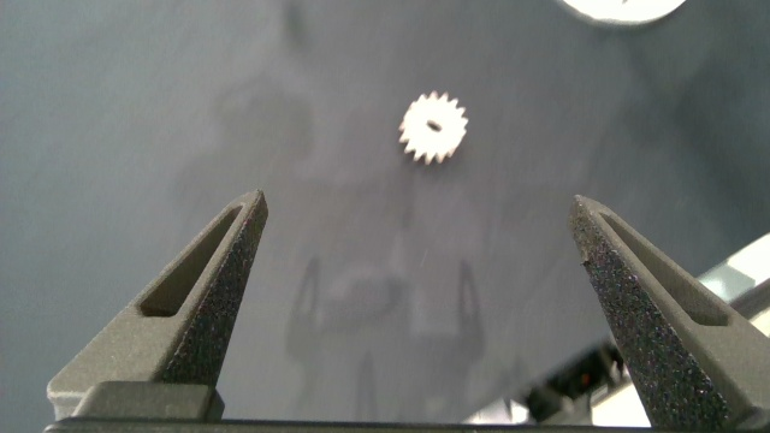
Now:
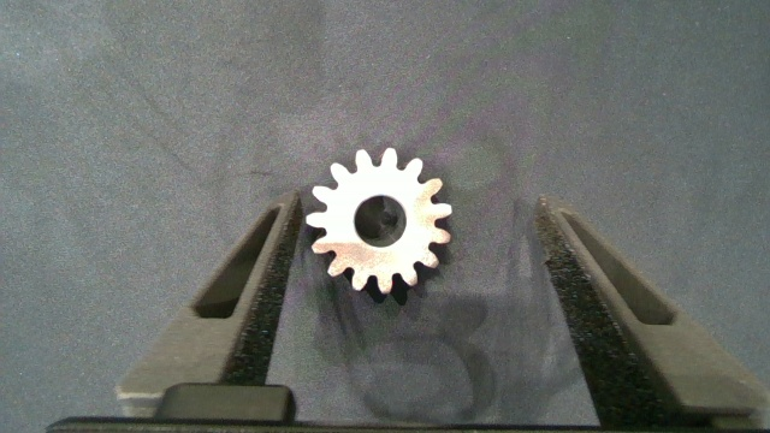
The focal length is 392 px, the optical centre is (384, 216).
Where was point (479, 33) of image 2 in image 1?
[489, 63]
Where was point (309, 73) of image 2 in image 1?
[410, 67]
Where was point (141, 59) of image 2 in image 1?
[339, 50]
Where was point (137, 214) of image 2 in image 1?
[323, 113]
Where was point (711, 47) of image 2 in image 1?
[604, 87]
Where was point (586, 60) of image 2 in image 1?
[540, 82]
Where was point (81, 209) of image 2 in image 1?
[299, 106]
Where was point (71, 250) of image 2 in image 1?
[291, 123]
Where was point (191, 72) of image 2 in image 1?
[359, 59]
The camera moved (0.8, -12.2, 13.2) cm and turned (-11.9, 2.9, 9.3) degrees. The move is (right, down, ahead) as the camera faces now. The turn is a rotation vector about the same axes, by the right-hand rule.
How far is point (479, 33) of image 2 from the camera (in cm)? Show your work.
In image 1: (489, 63)
Lens distortion: small
Without the rotation = (489, 63) rotated by (11.9, -2.9, -9.3) degrees = (443, -54)
Disparity in y = -54 − 33 = -87 px
Pixels from centre = -54 − 216 = -270 px
Depth = (focal length × move down − pixels from centre × move ahead) / disparity = (392 × (-12.2) − (-270) × 13.2) / (-87) = (-4782.4 − (-3564)) / (-87) = -1218.4 / (-87) = 14.0 cm
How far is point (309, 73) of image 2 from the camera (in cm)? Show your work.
In image 1: (410, 67)
Lens distortion: small
Without the rotation = (410, 67) rotated by (11.9, -2.9, -9.3) degrees = (358, -36)
Disparity in y = -36 − 73 = -109 px
Pixels from centre = -36 − 216 = -252 px
Depth = (focal length × move down − pixels from centre × move ahead) / disparity = (392 × (-12.2) − (-252) × 13.2) / (-109) = (-4782.4 − (-3326.4)) / (-109) = -1456 / (-109) = 13.4 cm
